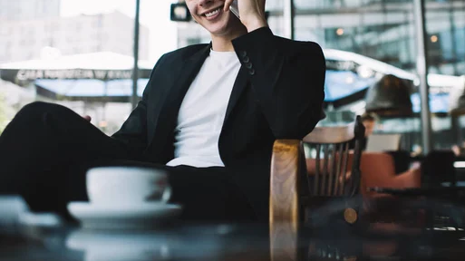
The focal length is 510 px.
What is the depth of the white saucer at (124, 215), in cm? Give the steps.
Opposite edges: (68, 212), (181, 212)
Real size ≈ 8.7 cm
Size in the image = 181 − 68 = 113 px
Distance = focal length × real size / size in the image = 510 × 8.7 / 113 = 39.3 cm
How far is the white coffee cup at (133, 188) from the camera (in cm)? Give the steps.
Opposite edges: (86, 186), (169, 186)
Real size ≈ 6.9 cm
Size in the image = 169 − 86 = 83 px
Distance = focal length × real size / size in the image = 510 × 6.9 / 83 = 42.4 cm
